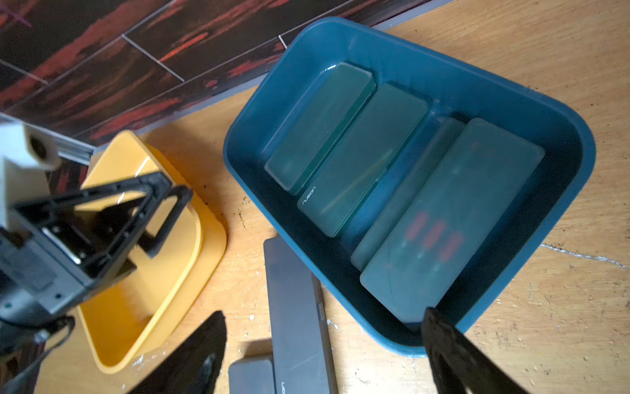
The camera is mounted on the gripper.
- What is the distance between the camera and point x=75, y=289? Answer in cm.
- Approximately 14.9 cm.
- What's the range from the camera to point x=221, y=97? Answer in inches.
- Approximately 18.2 in.
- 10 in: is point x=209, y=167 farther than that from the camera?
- Yes.
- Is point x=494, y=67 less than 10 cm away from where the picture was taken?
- No.
